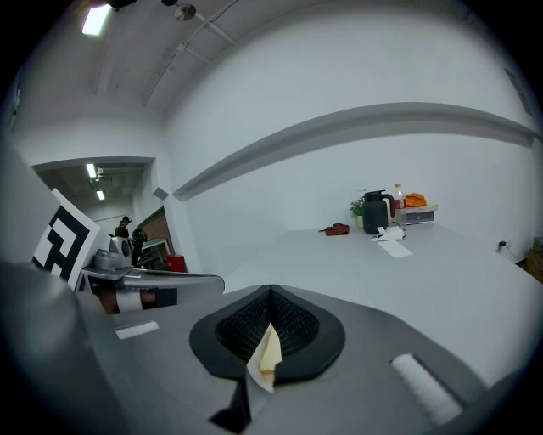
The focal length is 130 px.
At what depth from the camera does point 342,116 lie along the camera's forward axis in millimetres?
630

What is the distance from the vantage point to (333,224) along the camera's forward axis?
2.774 ft

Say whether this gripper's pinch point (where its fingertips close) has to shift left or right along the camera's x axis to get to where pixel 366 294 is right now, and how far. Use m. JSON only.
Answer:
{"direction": "right", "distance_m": 0.221}

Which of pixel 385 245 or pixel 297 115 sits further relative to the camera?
pixel 297 115

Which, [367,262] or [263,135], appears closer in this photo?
[367,262]

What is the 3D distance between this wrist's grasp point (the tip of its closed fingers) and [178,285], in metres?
0.078

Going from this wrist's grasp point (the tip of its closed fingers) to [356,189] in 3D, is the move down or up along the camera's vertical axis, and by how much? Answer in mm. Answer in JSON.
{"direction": "up", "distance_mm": 245}

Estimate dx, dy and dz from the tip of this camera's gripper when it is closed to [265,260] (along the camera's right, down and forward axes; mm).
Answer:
(-25, 131, 438)

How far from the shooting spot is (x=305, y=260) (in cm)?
47.1

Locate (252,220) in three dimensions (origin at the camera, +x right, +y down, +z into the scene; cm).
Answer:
(-18.1, 1.9, 115.0)

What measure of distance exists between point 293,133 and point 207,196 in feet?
3.710

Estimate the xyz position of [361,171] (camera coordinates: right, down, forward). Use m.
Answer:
(0.581, -0.306, 0.707)

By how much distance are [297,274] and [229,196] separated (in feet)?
3.490

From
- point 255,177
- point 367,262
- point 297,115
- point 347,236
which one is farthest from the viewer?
point 255,177

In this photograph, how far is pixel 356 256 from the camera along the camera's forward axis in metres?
0.400

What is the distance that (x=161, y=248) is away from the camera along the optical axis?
2.385m

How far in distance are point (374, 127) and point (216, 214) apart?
160.5cm

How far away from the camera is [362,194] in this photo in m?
0.728

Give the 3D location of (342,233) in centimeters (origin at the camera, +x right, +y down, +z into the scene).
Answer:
(39.2, 8.3, 66.4)

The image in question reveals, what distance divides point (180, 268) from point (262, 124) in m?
2.064

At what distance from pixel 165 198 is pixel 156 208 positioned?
923mm

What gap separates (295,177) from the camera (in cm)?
91.4

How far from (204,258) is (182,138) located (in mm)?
1637

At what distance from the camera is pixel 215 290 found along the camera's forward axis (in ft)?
0.401

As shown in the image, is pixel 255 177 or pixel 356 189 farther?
pixel 255 177

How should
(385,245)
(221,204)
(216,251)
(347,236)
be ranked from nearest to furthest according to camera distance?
(385,245)
(347,236)
(221,204)
(216,251)

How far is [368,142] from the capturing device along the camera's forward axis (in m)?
0.651
